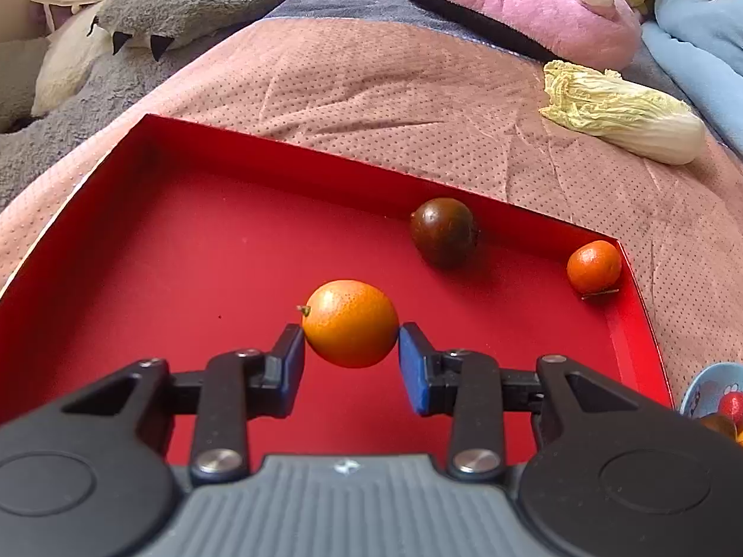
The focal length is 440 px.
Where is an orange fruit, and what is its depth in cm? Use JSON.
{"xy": [351, 323], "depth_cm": 14.4}
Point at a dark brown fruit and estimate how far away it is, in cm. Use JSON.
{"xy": [444, 233], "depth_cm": 24.2}
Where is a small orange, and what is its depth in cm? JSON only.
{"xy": [593, 267], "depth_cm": 25.1}
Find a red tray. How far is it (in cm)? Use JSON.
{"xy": [200, 242], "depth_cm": 23.2}
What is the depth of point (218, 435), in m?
0.067
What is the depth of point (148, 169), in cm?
25.7
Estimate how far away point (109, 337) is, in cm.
18.1
